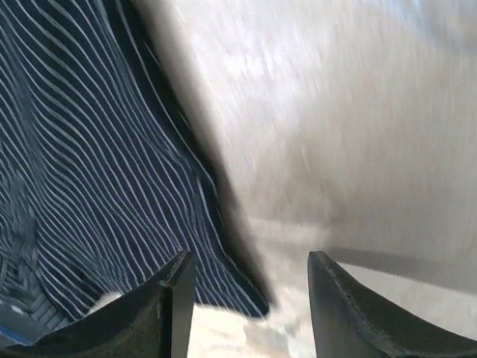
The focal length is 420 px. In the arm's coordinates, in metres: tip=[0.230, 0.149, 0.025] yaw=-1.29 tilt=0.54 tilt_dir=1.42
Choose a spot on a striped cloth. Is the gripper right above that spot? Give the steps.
Striped cloth: at (16, 134)
Where the gripper would land: (271, 234)
Offset right in the picture: about -0.124 m
Offset up in the picture: about 0.016 m
Picture right, in the arm's axes = (cos(yaw), sin(yaw)) = (cos(-1.29), sin(-1.29)) = (0.277, -0.961)
Picture up, in the arm's axes = (-sin(yaw), cos(yaw)) = (0.961, 0.277)
Move = offset right * picture right + offset up * picture up = -0.124 * (0.277, -0.961) + 0.016 * (0.961, 0.277) = (-0.019, 0.124) m
Goal = tip + move = (0.230, 0.149) + (-0.019, 0.124) = (0.211, 0.273) m
Distance to move = sqrt((-0.019)^2 + 0.124^2) = 0.125 m
Lined up (within 0.02 m)? 0.125 >= 0.02, so no
